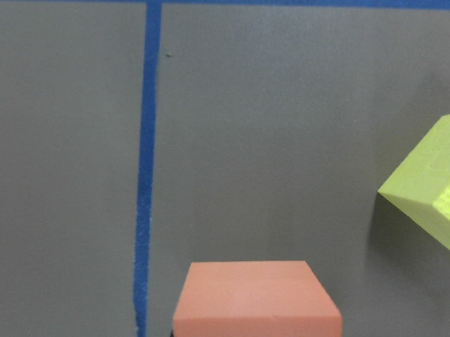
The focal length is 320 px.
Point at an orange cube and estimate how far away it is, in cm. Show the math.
Pixel: (256, 298)
Endpoints: (179, 299), (330, 299)
Span in pixels = 330 − 179 = 151 px
Physical span ≈ 5.5 cm
Distance = focal length × physical span ÷ span in pixels = 320 × 5.5 ÷ 151 = 11.7 cm
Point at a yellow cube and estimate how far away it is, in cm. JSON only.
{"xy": [421, 194], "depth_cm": 15.2}
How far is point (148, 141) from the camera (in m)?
0.21
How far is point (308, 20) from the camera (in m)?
0.20
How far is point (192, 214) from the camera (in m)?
0.21
